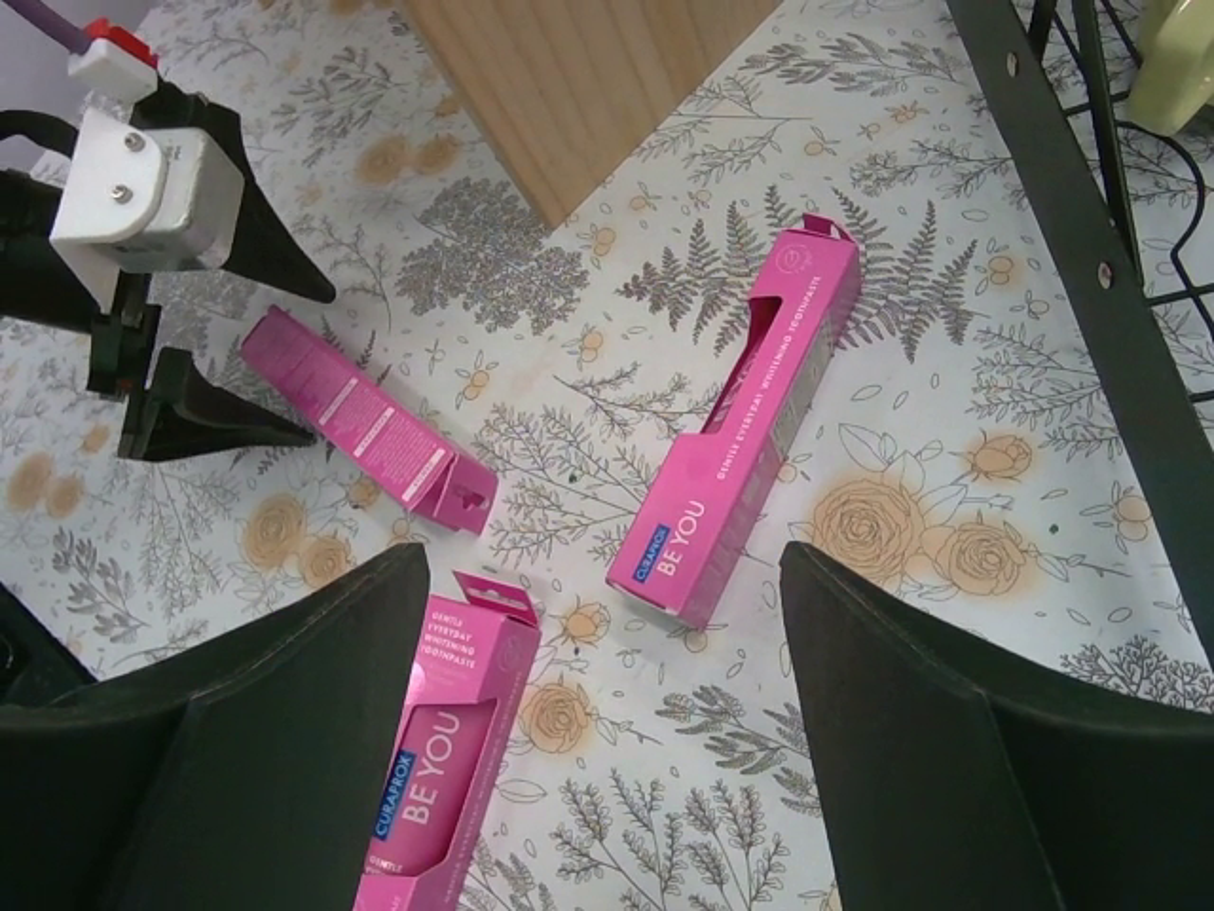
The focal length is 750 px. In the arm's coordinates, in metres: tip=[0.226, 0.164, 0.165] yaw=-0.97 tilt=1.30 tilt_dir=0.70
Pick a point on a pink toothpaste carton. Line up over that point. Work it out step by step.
Pink toothpaste carton: at (478, 644)
Going straight down, the gripper lands at: (745, 668)
Error right in the image ≈ -0.094 m
Error up in the image ≈ 0.009 m
Image right, in the arm's axes = (cos(yaw), sin(yaw)) = (cos(-0.97), sin(-0.97)) = (0.565, -0.825)
Image up, in the arm's axes = (-sin(yaw), cos(yaw)) = (0.825, 0.565)
Move = error right * image right + error up * image up = -0.094 * (0.565, -0.825) + 0.009 * (0.825, 0.565) = (-0.046, 0.083) m
Target = tip + move = (0.226, 0.164) + (-0.046, 0.083) = (0.180, 0.247) m
Length of the move = sqrt((-0.046)^2 + 0.083^2) = 0.095 m
Lined up before the move (within 0.02 m)? 0.095 >= 0.02, so no
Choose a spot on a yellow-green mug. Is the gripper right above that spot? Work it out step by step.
Yellow-green mug: at (1173, 84)
Going straight down, the gripper lands at: (745, 668)
Error right in the image ≈ 0.161 m
Error up in the image ≈ 0.162 m
Image right, in the arm's axes = (cos(yaw), sin(yaw)) = (cos(-0.97), sin(-0.97)) = (0.565, -0.825)
Image up, in the arm's axes = (-sin(yaw), cos(yaw)) = (0.825, 0.565)
Move = error right * image right + error up * image up = 0.161 * (0.565, -0.825) + 0.162 * (0.825, 0.565) = (0.225, -0.041) m
Target = tip + move = (0.226, 0.164) + (0.225, -0.041) = (0.451, 0.123) m
Length of the move = sqrt(0.225^2 + (-0.041)^2) = 0.229 m
Lined up (within 0.02 m)? 0.229 >= 0.02, so no
